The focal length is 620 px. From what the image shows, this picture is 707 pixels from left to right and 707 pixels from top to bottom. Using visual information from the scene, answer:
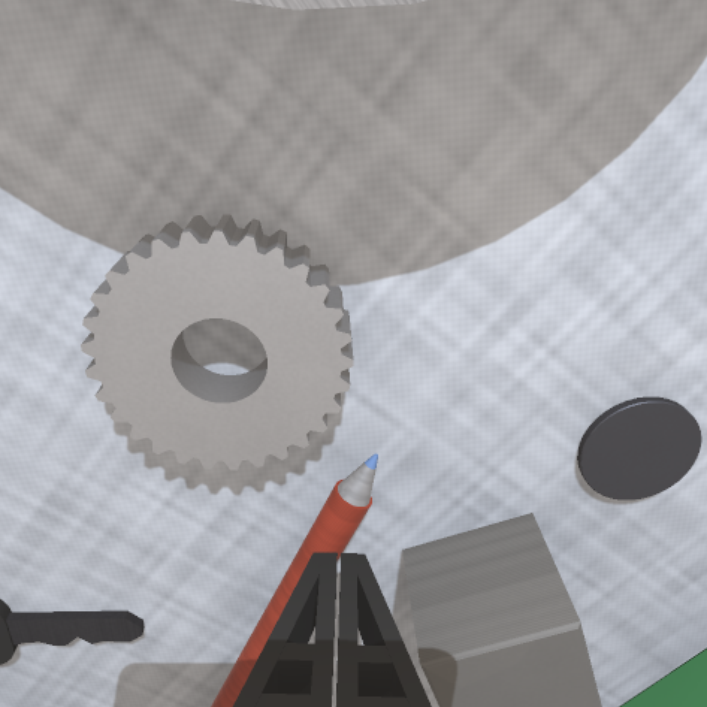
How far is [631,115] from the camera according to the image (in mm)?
94

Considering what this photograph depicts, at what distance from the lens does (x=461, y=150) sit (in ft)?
0.31

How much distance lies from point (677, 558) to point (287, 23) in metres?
0.13

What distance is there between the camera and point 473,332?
4.29 inches

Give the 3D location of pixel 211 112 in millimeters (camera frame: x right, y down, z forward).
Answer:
(-21, -35, 91)

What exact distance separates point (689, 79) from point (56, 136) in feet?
0.31

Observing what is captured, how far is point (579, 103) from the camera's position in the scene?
9.3 centimetres

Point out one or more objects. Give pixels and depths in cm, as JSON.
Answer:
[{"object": "gear", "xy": [241, 293], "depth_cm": 9.4}, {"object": "pen", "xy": [320, 538], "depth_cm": 12.0}, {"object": "key", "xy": [2, 630], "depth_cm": 13.3}, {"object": "coin", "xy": [638, 449], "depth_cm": 12.0}, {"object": "block", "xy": [499, 636], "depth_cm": 10.6}]

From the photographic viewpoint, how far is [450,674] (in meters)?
0.11

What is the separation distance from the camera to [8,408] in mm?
112

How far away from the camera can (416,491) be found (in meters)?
0.12

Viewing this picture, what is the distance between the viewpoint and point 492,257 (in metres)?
0.10

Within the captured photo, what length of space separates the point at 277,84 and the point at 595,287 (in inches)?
2.42

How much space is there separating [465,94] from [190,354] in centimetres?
6.2

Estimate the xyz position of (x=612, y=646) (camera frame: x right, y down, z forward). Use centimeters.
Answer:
(6.1, 7.0, 14.8)
